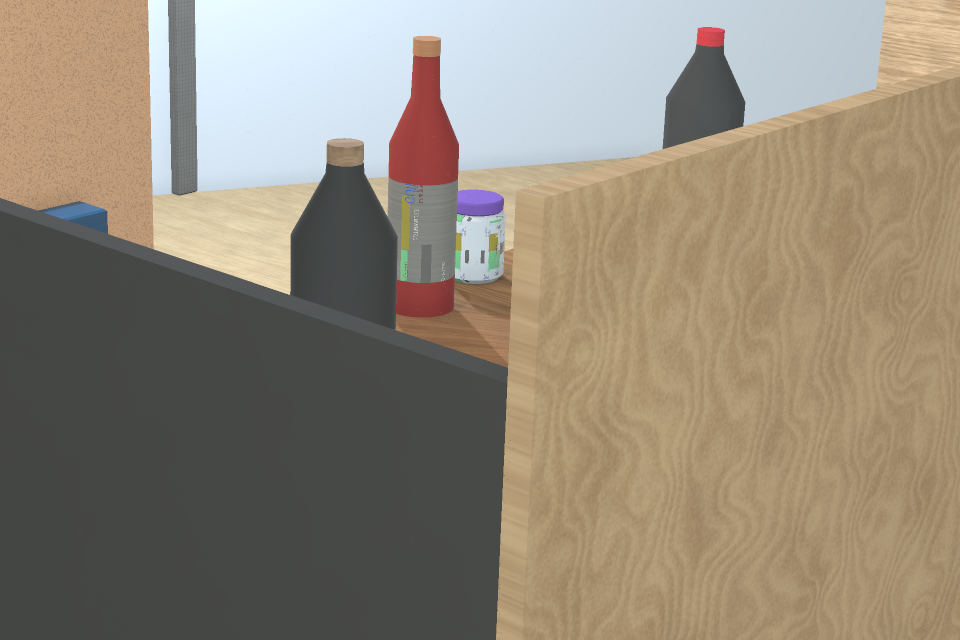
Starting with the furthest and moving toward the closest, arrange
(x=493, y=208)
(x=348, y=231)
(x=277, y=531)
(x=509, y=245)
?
(x=509, y=245) > (x=493, y=208) > (x=348, y=231) > (x=277, y=531)

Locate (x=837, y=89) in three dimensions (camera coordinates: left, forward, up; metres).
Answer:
(-1.064, 5.489, 0.686)

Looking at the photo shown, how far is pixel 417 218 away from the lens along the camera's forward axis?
1.986 metres

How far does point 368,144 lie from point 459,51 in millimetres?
350

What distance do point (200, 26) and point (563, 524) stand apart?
3.698 meters

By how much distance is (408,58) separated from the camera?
192.30 inches

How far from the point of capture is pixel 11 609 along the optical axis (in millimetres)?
1470

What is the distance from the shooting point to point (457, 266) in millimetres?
2143

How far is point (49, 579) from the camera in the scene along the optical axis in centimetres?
142.3

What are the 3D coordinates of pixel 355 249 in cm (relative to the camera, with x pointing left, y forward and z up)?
(10.0, 147.6, 5.6)

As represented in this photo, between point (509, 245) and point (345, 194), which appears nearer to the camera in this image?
point (345, 194)

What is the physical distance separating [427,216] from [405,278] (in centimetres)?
7.5

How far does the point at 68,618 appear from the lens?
1.419 m

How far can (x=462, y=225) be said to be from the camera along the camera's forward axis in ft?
6.968

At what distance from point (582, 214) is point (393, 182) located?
96.3cm

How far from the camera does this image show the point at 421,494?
1.129 metres

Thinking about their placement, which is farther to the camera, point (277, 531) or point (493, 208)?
point (493, 208)
